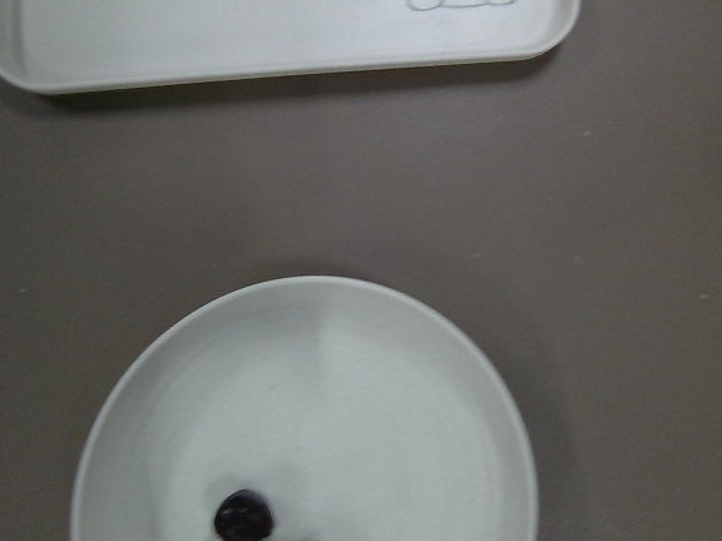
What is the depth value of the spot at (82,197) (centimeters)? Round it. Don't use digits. Twenty-nine centimetres.
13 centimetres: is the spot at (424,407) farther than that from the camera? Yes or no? Yes.
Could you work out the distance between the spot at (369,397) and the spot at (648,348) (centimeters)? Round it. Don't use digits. Fourteen centimetres.
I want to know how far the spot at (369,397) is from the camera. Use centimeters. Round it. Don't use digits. Twenty-eight centimetres.
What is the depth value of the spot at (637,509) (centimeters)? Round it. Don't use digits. Twenty-eight centimetres.
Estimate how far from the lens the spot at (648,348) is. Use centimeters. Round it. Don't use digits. Thirty centimetres.
